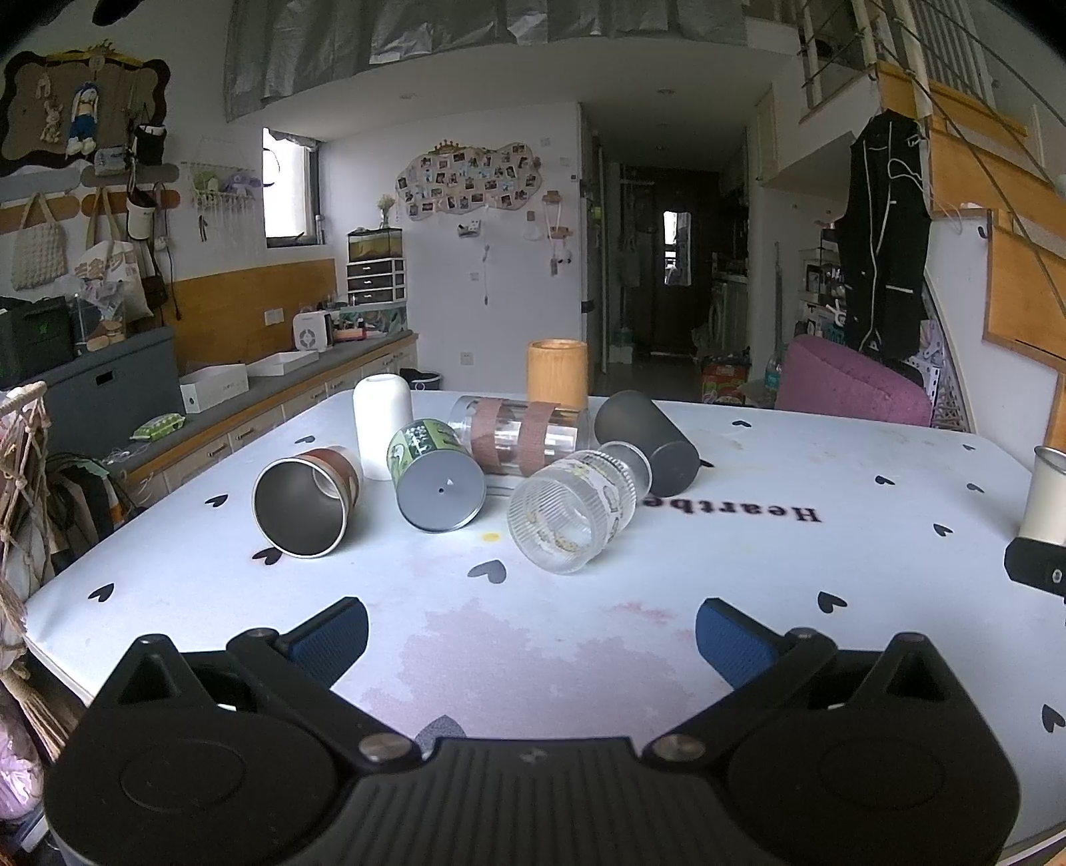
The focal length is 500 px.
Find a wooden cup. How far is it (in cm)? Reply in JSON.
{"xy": [557, 372], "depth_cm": 50.7}
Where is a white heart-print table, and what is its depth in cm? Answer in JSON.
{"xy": [800, 567], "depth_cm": 33.9}
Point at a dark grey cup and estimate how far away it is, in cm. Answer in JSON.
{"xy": [647, 443], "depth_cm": 43.6}
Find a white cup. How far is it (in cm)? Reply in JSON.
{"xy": [382, 427], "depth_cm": 46.7}
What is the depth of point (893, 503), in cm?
41.6
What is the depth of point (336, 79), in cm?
152.4
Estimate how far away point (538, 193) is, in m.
2.49
